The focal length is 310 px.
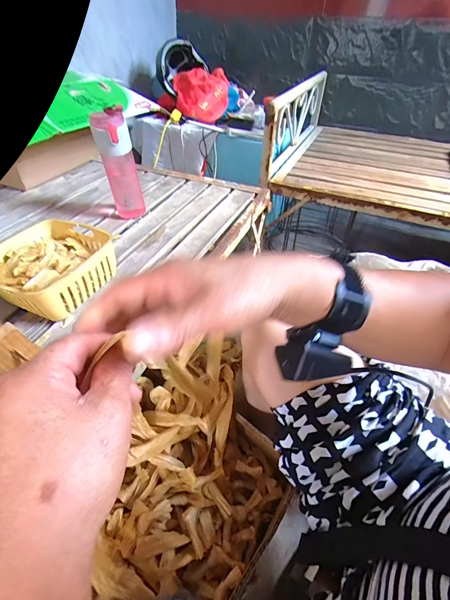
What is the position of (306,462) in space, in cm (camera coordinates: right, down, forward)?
(9.9, 19.7, 37.1)

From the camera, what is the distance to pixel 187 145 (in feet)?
4.213

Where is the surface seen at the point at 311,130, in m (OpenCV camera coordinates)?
(0.403, -0.788, 1.423)

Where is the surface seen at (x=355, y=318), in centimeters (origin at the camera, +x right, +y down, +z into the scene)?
(10.1, 1.5, 23.7)

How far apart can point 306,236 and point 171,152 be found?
703 mm

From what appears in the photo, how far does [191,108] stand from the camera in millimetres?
1265

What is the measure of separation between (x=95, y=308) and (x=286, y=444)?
31.3 centimetres

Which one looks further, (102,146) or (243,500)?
(102,146)

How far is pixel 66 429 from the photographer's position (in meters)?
0.135

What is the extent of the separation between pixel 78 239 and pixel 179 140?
2.913 feet

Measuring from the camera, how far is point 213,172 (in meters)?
1.306

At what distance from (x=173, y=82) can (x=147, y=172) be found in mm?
655

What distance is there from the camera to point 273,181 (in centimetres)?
98.6

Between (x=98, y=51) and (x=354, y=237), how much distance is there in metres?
1.264

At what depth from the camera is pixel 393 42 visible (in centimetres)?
112.9

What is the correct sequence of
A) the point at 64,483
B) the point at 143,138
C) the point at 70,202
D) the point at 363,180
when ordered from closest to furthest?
the point at 64,483
the point at 70,202
the point at 363,180
the point at 143,138

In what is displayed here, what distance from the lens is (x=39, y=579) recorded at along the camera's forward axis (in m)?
0.111

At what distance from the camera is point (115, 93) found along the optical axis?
0.865 metres

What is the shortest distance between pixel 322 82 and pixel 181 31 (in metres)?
0.750

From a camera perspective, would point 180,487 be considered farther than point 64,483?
Yes

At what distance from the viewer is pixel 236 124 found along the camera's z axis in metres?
1.178

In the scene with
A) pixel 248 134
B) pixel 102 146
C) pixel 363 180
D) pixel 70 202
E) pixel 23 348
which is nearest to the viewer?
pixel 23 348

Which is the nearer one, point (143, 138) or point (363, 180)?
point (363, 180)
